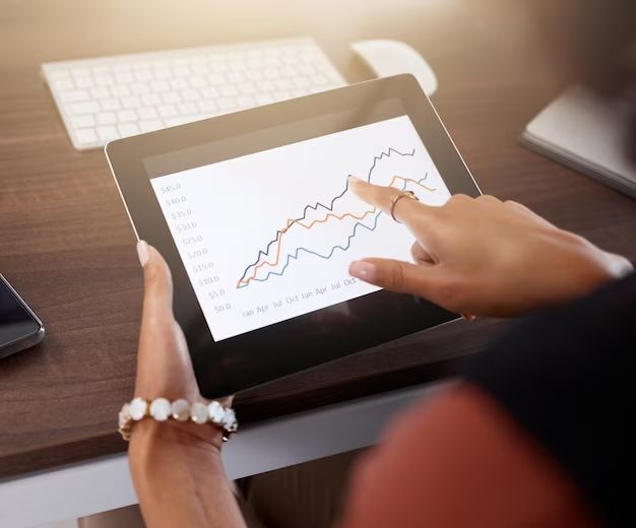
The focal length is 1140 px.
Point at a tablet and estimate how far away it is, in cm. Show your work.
Position in the image: (289, 224)
Opposite edges: (176, 301), (441, 124)
Span in pixels = √((441 - 176)² + (301 - 124)²) = 319 px
True span ≈ 23.2 cm
Distance = focal length · true span / span in pixels = 1140 · 23.2 / 319 = 82.9 cm
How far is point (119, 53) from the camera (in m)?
1.068
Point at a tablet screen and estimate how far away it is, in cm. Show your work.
Position in the image: (293, 221)
Opposite edges: (187, 270), (431, 160)
Span in pixels = √((431 - 187)² + (270 - 160)²) = 268 px
True span ≈ 19.5 cm
Distance = focal length · true span / span in pixels = 1140 · 19.5 / 268 = 82.9 cm
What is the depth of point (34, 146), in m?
0.959
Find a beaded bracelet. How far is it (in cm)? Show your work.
Position in the image: (177, 413)
Opposite edges: (119, 412), (236, 416)
Span in pixels = √((236 - 119)² + (416 - 412)²) = 117 px
True span ≈ 7.8 cm
Distance = focal length · true span / span in pixels = 1140 · 7.8 / 117 = 76.0 cm
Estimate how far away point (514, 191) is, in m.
1.004
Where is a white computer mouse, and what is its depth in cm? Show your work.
Position in the image: (396, 61)
Opposite edges: (353, 43), (436, 79)
Span in pixels = √((436 - 353)² + (79 - 43)²) = 90 px
True span ≈ 8.8 cm
Distance = focal length · true span / span in pixels = 1140 · 8.8 / 90 = 111.5 cm
